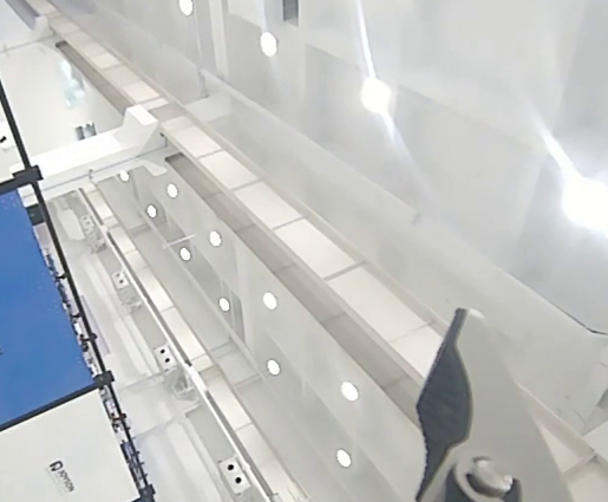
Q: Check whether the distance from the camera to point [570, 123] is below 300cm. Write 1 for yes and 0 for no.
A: 0
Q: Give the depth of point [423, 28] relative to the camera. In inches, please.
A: The depth is 319.1in.
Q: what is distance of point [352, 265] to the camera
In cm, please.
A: The depth is 1005.8cm.
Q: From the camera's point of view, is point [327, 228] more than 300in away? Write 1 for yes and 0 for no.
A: 1
